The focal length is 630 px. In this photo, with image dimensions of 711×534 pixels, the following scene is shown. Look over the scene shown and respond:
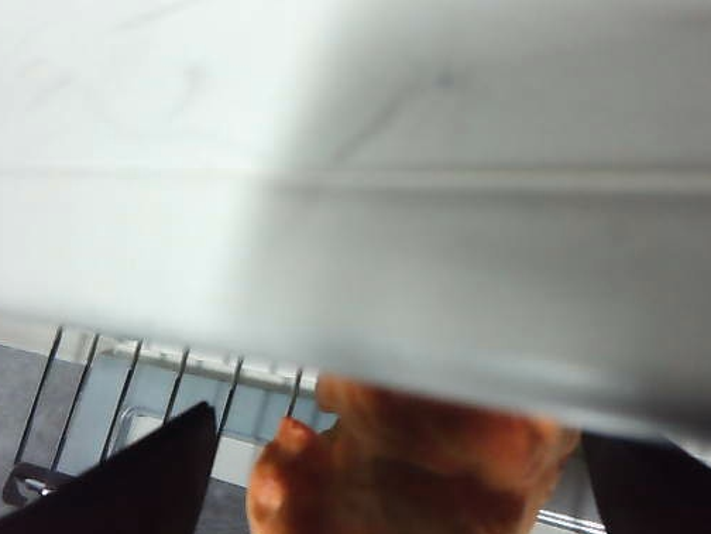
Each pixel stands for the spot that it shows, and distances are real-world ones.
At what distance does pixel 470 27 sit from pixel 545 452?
70mm

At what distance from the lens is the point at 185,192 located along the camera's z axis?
0.091 metres

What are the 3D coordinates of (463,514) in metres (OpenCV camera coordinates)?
(0.018, 0.042, 0.107)

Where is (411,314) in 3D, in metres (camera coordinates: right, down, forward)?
(0.007, 0.006, 0.078)

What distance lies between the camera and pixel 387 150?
0.081 meters

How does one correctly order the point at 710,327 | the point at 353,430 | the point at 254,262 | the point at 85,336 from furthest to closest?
the point at 85,336 → the point at 353,430 → the point at 254,262 → the point at 710,327

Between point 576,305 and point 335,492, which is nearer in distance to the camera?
point 576,305

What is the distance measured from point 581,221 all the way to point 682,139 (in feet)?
0.045

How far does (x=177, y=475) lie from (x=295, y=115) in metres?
0.062

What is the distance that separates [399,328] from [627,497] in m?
0.052

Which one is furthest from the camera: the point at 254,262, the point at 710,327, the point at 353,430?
the point at 353,430

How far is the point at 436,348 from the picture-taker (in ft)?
0.249

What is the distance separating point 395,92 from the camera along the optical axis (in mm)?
81

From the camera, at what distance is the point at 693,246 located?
0.220ft

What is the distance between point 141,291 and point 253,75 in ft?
0.112

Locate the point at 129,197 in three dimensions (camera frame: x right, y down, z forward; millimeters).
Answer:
(-33, -10, 95)

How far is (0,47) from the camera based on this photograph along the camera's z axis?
0.106 metres

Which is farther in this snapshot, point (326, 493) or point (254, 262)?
point (326, 493)

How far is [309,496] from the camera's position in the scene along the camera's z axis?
4.42 inches

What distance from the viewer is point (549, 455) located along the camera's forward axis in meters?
0.107

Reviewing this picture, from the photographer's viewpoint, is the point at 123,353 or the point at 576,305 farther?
the point at 123,353

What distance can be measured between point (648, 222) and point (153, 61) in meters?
0.071

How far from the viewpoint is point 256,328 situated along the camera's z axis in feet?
0.278
